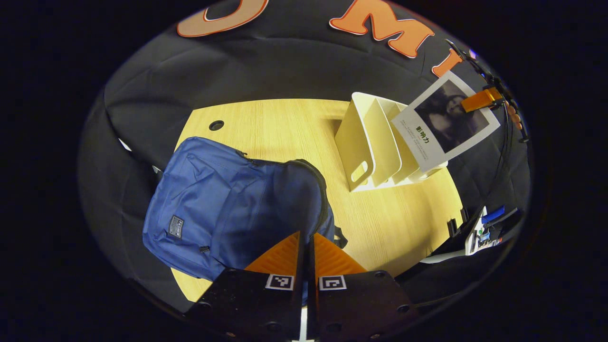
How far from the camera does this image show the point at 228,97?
18.63 inches

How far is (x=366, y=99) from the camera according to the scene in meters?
0.369

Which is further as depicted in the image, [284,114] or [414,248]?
[284,114]

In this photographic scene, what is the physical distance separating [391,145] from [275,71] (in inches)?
18.14

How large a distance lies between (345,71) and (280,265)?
65.9 centimetres

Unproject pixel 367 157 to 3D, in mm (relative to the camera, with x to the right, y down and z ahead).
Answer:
(148, -43, 322)

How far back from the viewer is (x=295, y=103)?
578mm

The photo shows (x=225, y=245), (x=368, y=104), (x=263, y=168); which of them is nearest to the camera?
(x=225, y=245)

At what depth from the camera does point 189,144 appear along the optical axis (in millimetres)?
240

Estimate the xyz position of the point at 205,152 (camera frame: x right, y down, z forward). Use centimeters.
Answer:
(-19.6, -5.1, 25.9)

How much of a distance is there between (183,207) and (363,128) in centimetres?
42.3

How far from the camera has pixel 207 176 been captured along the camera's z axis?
25.1 cm

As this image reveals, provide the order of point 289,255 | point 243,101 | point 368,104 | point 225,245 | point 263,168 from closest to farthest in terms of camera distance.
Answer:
point 289,255, point 225,245, point 263,168, point 368,104, point 243,101

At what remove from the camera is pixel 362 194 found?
16.64 inches

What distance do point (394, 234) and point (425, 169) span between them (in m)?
0.244

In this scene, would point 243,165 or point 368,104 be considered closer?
point 243,165

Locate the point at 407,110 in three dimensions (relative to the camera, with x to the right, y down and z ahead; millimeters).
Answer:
(279, -195, 301)

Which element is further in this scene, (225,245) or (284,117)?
(284,117)

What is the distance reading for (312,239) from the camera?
0.126 metres

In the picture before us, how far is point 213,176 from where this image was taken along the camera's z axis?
257 millimetres

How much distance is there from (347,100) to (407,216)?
2.057 ft

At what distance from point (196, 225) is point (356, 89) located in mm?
763

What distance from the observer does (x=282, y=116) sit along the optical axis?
530 millimetres
